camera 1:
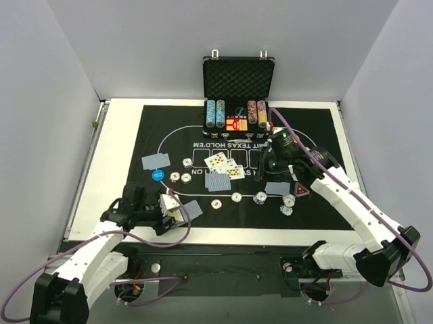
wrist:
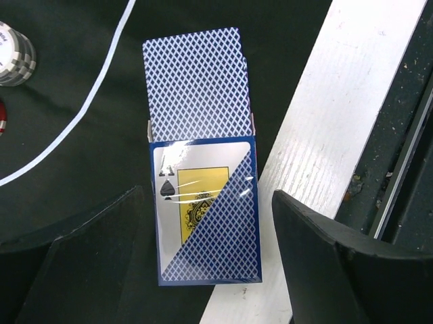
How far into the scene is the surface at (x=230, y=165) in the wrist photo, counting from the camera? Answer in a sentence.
The surface at (x=230, y=165) in the wrist photo sits about 6.4 in away.
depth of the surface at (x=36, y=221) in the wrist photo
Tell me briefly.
Approximately 7.5 in.
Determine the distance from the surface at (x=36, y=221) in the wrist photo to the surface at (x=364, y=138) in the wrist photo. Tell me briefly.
~9.4 in
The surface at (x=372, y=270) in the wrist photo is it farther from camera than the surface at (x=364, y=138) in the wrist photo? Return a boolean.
False
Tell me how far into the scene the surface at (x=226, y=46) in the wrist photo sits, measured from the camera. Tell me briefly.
Approximately 6.6 in.
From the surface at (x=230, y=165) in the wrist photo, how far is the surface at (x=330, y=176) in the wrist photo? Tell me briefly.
My estimate is 2.8 in.
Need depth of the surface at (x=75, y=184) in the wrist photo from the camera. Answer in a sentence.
The camera is 7.4 in from the surface at (x=75, y=184) in the wrist photo.
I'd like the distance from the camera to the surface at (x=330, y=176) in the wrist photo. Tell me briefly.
I'd say 7.1 in.
